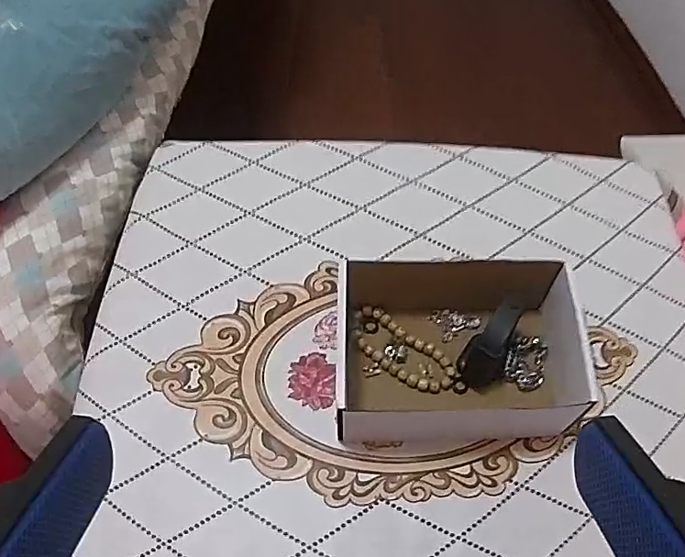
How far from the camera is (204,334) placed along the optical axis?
0.466m

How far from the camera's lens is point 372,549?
37.1 cm

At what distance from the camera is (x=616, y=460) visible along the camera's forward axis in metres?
0.094

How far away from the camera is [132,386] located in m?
0.438

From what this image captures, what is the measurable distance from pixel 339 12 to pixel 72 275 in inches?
52.07

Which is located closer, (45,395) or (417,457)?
(417,457)

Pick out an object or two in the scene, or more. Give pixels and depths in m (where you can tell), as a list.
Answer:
- white box [460, 422]: 0.375 m
- black band [488, 349]

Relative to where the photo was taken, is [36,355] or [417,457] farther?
[36,355]

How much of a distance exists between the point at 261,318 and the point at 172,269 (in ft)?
0.331

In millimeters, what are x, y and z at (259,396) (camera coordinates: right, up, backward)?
(-66, -94, -437)

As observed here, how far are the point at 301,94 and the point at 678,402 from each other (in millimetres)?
1132

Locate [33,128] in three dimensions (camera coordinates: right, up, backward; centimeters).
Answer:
(-30.0, 14.3, -47.4)

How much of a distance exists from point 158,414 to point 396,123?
1002 mm

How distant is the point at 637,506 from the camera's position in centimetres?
8.4

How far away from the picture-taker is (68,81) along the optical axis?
0.502 meters

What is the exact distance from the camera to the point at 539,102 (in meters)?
1.322

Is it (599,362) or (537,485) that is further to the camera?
(599,362)

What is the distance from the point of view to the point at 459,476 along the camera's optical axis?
40.1cm
